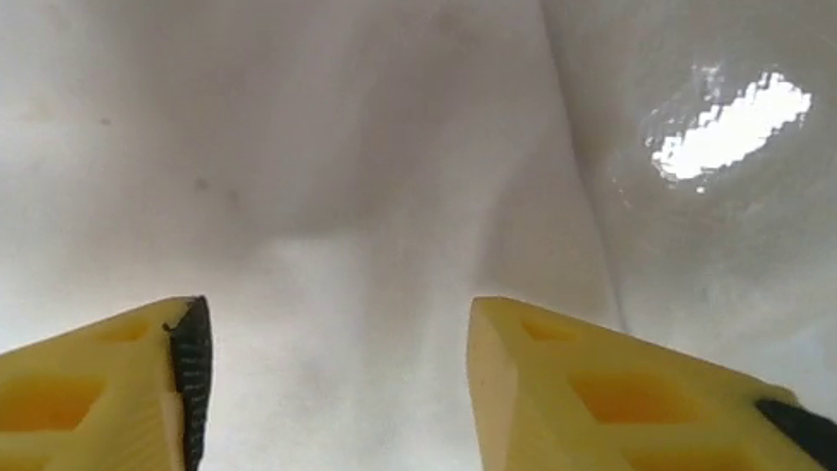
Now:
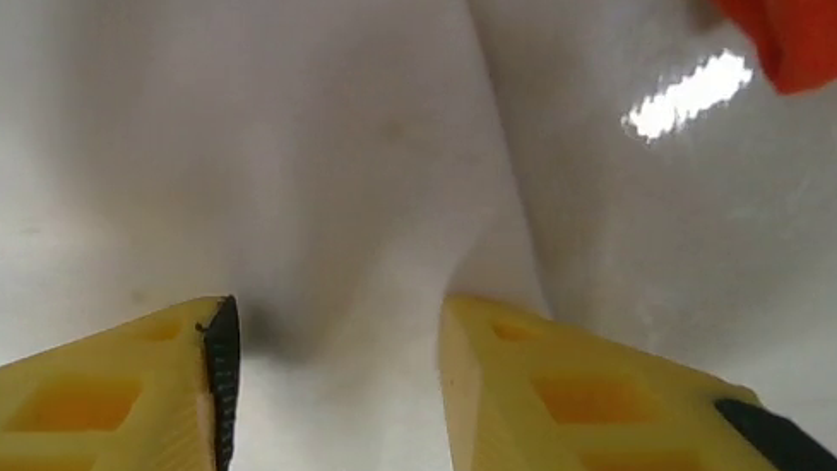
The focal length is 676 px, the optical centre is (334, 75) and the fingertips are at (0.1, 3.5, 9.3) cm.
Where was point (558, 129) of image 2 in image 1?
[599, 25]
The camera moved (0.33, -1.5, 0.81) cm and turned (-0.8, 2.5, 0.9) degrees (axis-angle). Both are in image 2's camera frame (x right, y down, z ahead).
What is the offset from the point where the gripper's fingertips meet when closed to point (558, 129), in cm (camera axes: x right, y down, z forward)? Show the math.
Same point in image 1: (599, 25)
Lens distortion: small
With the camera's turn undone = (599, 25) rotated by (0.8, -2.5, -0.9) degrees = (565, 13)
Parallax in y = 13 - 129 = -116 px
Pixels from centre = 13 - 75 = -62 px
Depth = (focal length * move down - pixels from centre * move ahead) / parallax = (676 * (-1.5) - (-62) * 0.81) / (-116) = (-1014 - (-50.22)) / (-116) = -963.78 / (-116) = 8.3 cm
Right of the camera = (x - centre x) * depth / focal length = (558 - 334) * 8.3 / 676 = 2.8 cm
Down from the camera = (y - centre y) * depth / focal length = (129 - 75) * 8.3 / 676 = 0.7 cm
Offset = (right, down, depth) - fingertips = (2.8, 0.7, 8.3) - (0.1, 3.5, 9.3) = (2.7, -2.8, -1.0) cm
Is that point where the fingertips would close? no
